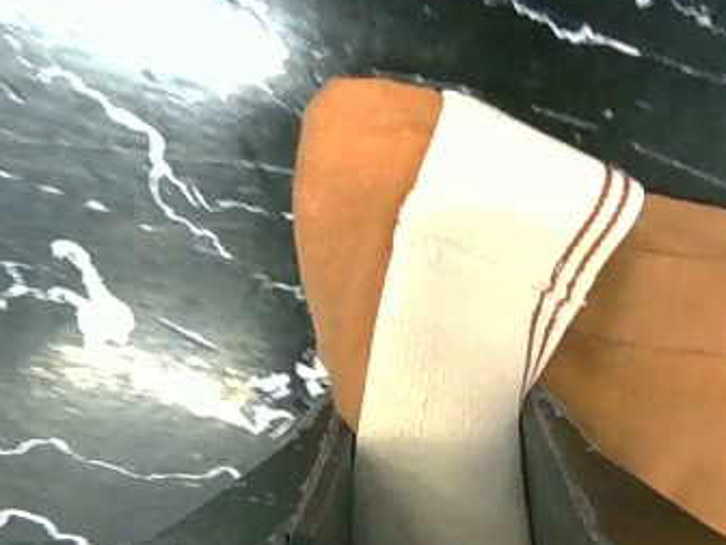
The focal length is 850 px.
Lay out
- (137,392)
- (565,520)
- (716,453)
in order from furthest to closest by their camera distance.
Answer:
(137,392) > (716,453) > (565,520)

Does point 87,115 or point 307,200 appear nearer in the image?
point 307,200

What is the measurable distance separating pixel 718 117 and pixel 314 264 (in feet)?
0.270

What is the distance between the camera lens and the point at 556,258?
123 millimetres

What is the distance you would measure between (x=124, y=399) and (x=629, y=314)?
0.314ft

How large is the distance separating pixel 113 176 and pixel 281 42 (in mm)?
38

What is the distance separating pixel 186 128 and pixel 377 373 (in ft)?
0.203

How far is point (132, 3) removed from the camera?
14.5 cm

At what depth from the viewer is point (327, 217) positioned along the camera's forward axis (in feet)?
0.404

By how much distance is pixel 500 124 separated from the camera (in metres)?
0.119

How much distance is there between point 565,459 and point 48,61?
107 mm

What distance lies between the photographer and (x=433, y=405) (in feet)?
0.384

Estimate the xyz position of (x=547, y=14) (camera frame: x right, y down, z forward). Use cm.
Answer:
(3.2, -4.5, 14.6)

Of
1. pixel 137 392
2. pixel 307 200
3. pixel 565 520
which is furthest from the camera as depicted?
pixel 137 392

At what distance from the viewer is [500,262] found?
121 millimetres

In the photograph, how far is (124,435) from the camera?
16.9cm

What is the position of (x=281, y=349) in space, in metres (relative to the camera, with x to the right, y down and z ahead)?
(-0.015, 0.015, 0.164)

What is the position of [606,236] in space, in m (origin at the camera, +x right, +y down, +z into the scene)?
(0.037, -0.005, 0.125)

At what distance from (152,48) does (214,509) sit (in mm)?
86

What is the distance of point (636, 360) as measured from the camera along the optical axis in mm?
143

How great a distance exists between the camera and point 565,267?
0.406 feet

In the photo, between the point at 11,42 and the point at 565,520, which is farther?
the point at 11,42
